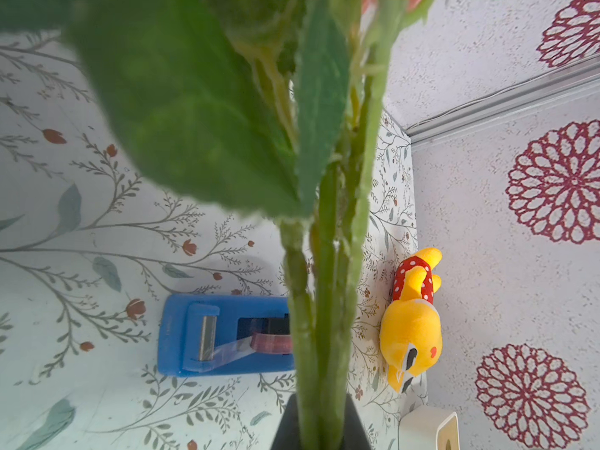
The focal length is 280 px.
> Moving the yellow plush toy toward the blue plastic tape dispenser: is that a move to the left or to the right in this view?
Left.
> Which way does the blue plastic tape dispenser need to move relative to the camera to reach the yellow plush toy, farther or closer?
Farther.
> Quick check: is the yellow plush toy narrow enough for fingers that open to 17 cm?
Yes.
